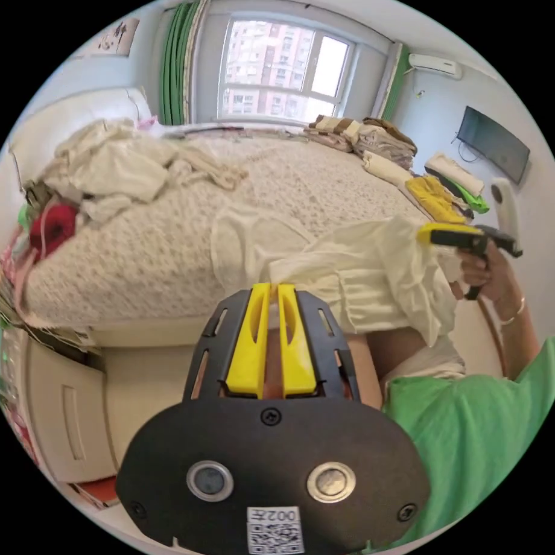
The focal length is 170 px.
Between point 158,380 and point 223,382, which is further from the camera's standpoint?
point 158,380

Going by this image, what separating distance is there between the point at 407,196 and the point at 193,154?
0.869 metres

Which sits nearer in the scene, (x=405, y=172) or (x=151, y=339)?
(x=151, y=339)

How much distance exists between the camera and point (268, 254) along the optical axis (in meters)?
0.302

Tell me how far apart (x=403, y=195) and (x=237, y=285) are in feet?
2.768

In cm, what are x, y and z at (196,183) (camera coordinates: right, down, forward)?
(-20.2, -23.7, 36.3)

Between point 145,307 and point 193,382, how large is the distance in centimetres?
35.3

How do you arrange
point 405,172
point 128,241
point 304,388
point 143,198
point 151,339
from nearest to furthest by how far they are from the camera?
point 304,388, point 128,241, point 143,198, point 151,339, point 405,172

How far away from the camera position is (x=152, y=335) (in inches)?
19.51

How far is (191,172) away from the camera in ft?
1.188

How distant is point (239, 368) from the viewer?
0.214 feet

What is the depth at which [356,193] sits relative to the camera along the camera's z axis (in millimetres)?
500

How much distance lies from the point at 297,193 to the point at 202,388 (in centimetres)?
45.7

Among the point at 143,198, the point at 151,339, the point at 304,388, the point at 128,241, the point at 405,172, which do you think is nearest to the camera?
the point at 304,388

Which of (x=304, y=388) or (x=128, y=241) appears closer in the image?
(x=304, y=388)

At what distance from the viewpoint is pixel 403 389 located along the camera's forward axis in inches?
7.81

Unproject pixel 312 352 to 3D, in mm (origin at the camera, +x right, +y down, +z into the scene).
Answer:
(16, 34, 72)

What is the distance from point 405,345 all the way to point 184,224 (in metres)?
0.496

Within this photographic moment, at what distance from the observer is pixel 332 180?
1.747ft

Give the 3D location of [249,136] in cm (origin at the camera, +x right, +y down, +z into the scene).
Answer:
(-19.2, -96.8, 92.9)

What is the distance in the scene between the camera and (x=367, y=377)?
22.4 centimetres

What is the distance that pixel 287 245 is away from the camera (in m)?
0.323

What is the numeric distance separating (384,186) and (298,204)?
55.5cm
